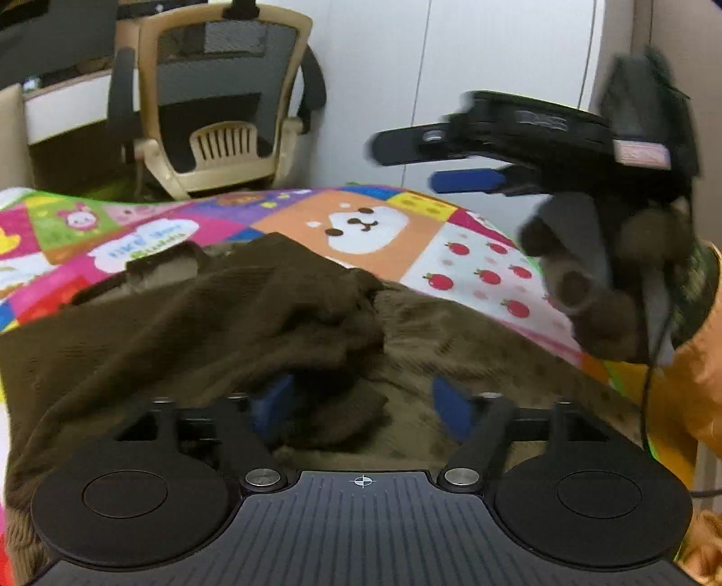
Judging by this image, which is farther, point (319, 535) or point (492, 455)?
point (492, 455)

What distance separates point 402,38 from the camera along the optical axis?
622mm

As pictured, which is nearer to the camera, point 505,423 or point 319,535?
point 319,535

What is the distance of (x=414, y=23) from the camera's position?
582mm

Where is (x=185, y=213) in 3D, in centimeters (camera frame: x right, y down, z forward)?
(-24.8, -11.9, 40.6)

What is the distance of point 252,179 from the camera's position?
0.849 meters

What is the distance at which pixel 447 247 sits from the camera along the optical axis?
386mm

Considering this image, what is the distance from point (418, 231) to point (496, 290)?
0.427 ft

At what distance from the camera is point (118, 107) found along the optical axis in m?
0.508

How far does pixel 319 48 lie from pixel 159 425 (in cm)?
108.8

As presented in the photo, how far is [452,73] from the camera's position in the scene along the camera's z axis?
23.25 inches

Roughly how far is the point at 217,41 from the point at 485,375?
87.1 centimetres

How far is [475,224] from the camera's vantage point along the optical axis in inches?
18.71

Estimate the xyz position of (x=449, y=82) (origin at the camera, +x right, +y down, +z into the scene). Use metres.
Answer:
(0.177, -0.468, 0.607)

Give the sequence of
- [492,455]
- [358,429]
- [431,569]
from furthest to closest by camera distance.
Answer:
1. [358,429]
2. [492,455]
3. [431,569]

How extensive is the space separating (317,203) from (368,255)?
15.0cm

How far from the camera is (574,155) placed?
3.79 inches

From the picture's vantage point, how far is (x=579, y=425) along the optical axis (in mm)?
77

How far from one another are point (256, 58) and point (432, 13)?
45.3cm

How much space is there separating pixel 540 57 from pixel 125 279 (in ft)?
2.339

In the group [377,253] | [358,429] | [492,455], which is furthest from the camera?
[377,253]

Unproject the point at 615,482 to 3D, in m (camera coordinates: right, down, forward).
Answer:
(0.051, 0.037, 0.047)

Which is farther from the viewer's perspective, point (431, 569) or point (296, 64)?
point (296, 64)
